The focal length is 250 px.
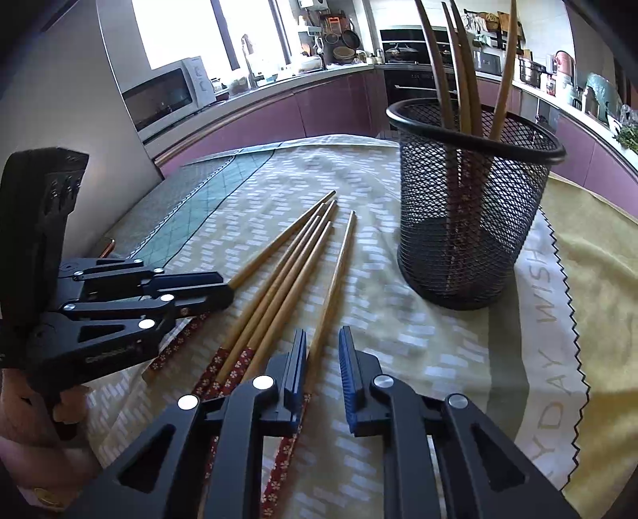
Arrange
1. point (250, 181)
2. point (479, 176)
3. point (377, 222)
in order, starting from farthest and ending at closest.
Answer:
point (250, 181) → point (377, 222) → point (479, 176)

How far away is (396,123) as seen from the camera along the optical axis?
0.268 ft

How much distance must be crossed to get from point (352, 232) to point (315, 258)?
0.120ft

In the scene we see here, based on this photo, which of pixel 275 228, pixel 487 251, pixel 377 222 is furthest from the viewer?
pixel 275 228

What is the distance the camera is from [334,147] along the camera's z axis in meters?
0.286

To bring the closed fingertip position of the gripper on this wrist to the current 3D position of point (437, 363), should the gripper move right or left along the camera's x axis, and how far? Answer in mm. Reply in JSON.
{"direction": "right", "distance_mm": 57}

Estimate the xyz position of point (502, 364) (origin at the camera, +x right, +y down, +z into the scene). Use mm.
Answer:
(93, 45, 94)

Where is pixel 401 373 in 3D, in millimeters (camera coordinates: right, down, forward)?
(40, 48, 109)

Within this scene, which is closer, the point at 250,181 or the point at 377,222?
the point at 377,222

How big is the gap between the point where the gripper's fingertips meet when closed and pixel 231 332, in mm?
56

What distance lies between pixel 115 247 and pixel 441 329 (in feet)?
1.369

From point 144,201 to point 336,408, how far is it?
47.9 centimetres

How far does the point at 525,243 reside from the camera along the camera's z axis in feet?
0.459

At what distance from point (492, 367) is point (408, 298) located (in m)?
0.063

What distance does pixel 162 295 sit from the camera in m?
0.126

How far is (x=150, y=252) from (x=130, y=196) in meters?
0.284

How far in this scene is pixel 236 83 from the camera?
3.466ft

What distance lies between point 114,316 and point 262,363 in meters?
0.086

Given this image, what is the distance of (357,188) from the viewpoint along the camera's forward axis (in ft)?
0.728

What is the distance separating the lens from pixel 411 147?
86 mm

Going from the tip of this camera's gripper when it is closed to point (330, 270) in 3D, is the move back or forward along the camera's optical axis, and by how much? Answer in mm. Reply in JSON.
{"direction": "forward", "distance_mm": 34}

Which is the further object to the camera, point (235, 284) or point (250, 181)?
point (250, 181)

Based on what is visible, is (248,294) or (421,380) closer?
(421,380)

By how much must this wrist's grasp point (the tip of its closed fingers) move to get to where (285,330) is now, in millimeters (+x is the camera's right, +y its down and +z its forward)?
(-21, -5, 11)

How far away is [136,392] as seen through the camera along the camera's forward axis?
0.407 ft

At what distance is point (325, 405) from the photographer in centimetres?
10.8

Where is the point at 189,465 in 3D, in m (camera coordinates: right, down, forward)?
(-0.036, 0.051, 0.045)
